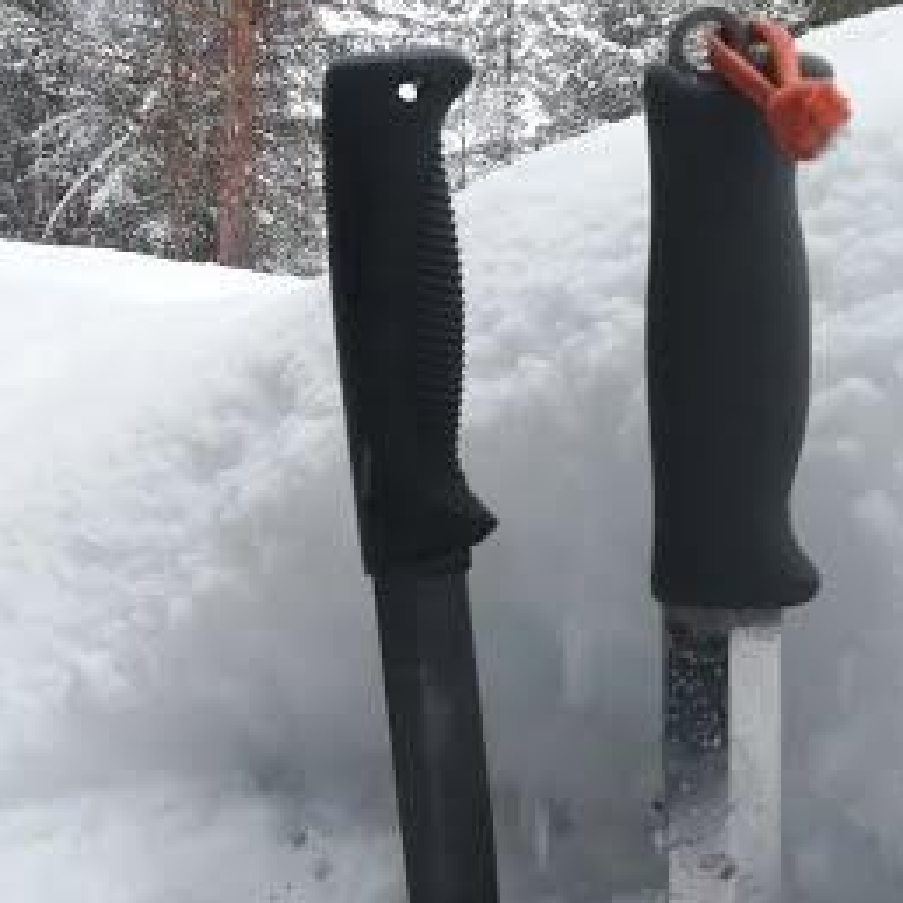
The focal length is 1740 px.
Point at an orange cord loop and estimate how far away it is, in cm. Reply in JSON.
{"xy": [782, 92], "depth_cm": 39.5}
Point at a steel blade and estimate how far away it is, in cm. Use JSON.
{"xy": [722, 859], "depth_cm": 43.0}
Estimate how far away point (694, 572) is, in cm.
41.6
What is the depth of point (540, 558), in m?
0.552
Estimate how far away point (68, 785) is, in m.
0.634
